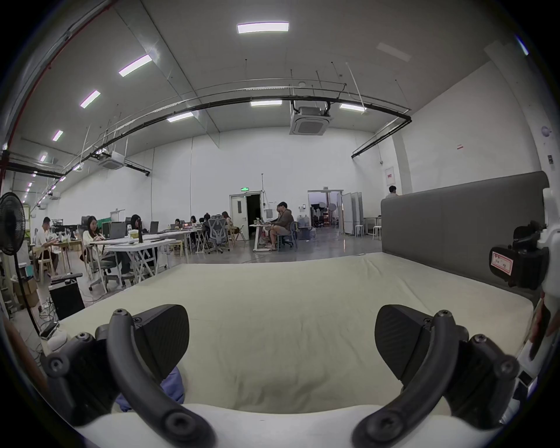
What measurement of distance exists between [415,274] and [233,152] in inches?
308.13

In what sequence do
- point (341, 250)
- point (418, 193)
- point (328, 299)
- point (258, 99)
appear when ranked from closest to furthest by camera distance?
point (328, 299) → point (418, 193) → point (258, 99) → point (341, 250)

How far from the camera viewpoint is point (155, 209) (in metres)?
6.791

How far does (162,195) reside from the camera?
6.805 meters

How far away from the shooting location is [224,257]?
4024 mm

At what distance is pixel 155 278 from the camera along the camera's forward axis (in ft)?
3.088

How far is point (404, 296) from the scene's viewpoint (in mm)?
556

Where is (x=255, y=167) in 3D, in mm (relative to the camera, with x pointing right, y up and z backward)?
(-1128, 2561, -7119)

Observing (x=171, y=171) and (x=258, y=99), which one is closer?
(x=258, y=99)

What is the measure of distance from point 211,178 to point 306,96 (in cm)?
548.0

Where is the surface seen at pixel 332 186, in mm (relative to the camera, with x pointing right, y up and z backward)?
(2457, 1790, -7365)

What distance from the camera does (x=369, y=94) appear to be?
425.1 cm

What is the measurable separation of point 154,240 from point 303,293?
52.81 inches

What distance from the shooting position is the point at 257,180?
281.33 inches

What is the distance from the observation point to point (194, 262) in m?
3.479

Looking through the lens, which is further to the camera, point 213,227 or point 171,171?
point 171,171

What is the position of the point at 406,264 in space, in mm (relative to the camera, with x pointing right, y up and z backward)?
(884, -283, -923)

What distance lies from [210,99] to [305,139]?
15.155ft

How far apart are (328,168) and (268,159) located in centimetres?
279.8

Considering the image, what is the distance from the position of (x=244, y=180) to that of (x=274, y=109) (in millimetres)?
3354

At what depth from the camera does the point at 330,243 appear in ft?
17.512

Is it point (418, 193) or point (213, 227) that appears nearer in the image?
point (418, 193)

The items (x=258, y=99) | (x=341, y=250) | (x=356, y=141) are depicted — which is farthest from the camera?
(x=356, y=141)
